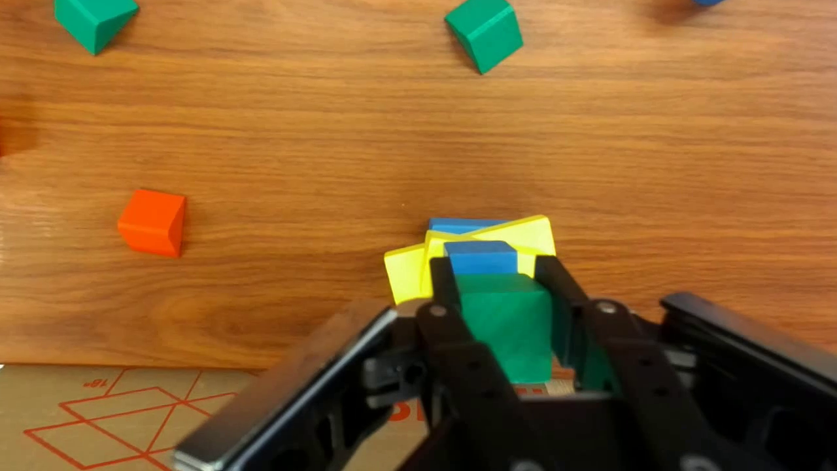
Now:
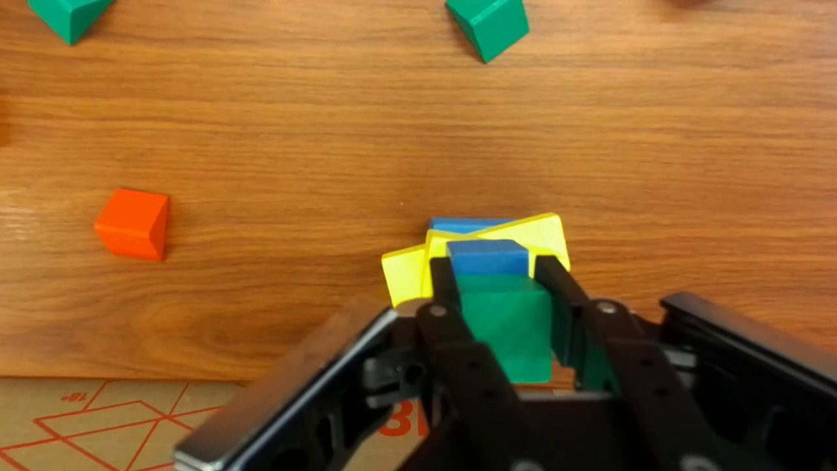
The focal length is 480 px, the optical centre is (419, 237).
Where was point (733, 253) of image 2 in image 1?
[712, 252]
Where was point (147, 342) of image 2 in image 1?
[164, 332]
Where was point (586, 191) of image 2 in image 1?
[575, 194]
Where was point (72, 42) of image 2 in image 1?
[95, 52]
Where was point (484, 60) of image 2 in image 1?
[480, 71]
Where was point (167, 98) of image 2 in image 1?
[184, 105]
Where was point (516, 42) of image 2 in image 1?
[511, 55]
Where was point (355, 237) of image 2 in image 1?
[359, 236]
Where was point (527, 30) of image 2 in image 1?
[521, 44]
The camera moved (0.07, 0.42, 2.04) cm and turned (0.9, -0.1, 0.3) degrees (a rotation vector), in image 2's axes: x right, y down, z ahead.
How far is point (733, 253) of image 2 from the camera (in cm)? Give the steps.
In image 1: (712, 252)
Lens distortion: small
With the camera's turn undone = (712, 252) rotated by (-0.9, 0.1, -0.3) degrees = (713, 258)
Disparity in x = 713 - 733 = -20 px
Pixels from centre = 713 - 419 = 294 px
Depth = (focal length * move right - pixels from centre * move ahead) / disparity = (480 * 0.07 - 294 * 2.04) / (-20) = (33.6 - 599.76) / (-20) = -566.16 / (-20) = 28.3 cm
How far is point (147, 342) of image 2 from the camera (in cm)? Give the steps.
In image 1: (164, 332)
Lens distortion: small
With the camera's turn undone = (164, 332) rotated by (-0.9, 0.1, -0.3) degrees = (165, 341)
Disparity in x = 165 - 147 = 18 px
Pixels from centre = 165 - 419 = -254 px
Depth = (focal length * move right - pixels from centre * move ahead) / disparity = (480 * 0.07 - (-254) * 2.04) / 18 = (33.6 - (-518.16)) / 18 = 551.76 / 18 = 30.7 cm
